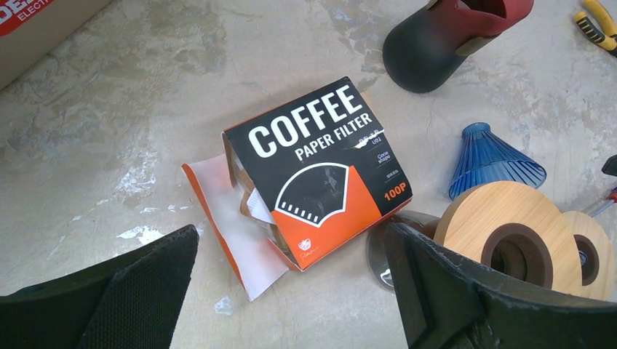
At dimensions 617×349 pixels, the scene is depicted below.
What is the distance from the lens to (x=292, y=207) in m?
0.260

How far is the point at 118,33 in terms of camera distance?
0.296m

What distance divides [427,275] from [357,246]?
0.759ft

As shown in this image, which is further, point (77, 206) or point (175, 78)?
point (175, 78)

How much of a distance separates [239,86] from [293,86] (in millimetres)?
58

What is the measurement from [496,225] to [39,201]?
1.159ft

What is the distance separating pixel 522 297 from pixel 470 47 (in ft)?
0.984

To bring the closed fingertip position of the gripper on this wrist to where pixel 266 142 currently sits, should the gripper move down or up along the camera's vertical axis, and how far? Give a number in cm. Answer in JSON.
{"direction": "up", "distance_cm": 5.3}

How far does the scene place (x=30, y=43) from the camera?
0.248m

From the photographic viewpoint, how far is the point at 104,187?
0.272 meters

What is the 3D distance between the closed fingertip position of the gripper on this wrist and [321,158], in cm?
13.4

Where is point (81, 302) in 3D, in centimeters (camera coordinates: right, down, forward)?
(-5.1, 2.8, 6.8)

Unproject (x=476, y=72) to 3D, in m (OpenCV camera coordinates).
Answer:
(0.217, -0.140, 0.413)

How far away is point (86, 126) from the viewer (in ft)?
0.904

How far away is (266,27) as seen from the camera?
34.0 centimetres

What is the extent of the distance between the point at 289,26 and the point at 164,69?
0.463ft

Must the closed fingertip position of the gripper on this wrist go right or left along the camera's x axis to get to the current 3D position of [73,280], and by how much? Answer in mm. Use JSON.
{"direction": "left", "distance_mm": 55}

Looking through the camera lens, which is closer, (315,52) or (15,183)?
(15,183)

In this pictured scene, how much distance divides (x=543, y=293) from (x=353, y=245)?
26.2cm

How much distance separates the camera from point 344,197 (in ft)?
0.900

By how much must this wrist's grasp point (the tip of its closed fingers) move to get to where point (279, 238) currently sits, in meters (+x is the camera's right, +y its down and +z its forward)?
(-0.021, 0.028, 0.115)

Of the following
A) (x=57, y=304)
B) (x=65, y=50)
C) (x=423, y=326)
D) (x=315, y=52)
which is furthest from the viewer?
(x=315, y=52)

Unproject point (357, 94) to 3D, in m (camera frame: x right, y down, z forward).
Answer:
(0.041, -0.078, 0.294)

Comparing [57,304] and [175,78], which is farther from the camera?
[175,78]

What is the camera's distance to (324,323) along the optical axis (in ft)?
1.005

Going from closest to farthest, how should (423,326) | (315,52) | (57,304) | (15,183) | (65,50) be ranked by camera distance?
(57,304)
(423,326)
(15,183)
(65,50)
(315,52)

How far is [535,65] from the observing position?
1.466ft
